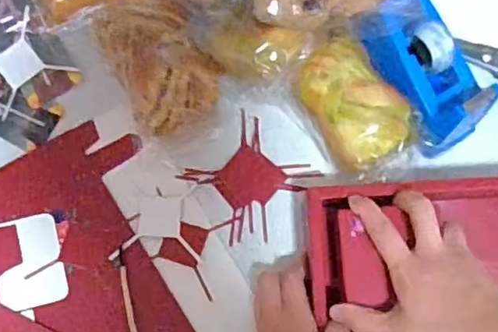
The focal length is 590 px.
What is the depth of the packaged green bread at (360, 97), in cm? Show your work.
Edge pixels: (316, 45), (386, 162)
Actual span ≈ 12.5 cm
Span in pixels = √((386 − 316)² + (162 − 45)²) = 136 px
Distance = focal length × actual span / span in pixels = 590 × 12.5 / 136 = 54.2 cm
